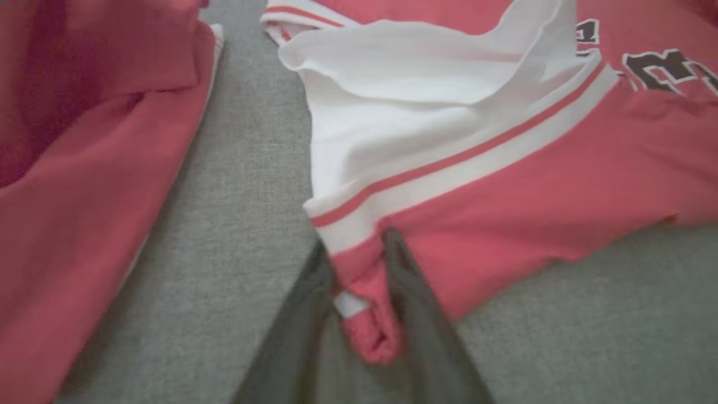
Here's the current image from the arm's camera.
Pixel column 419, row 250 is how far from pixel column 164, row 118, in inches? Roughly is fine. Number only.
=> 4
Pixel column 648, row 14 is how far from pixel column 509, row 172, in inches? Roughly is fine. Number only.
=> 9
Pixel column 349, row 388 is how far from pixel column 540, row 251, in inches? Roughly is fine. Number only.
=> 3
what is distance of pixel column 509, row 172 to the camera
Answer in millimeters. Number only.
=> 105
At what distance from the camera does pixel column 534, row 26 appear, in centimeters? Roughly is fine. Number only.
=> 10
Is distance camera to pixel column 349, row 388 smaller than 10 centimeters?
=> Yes.
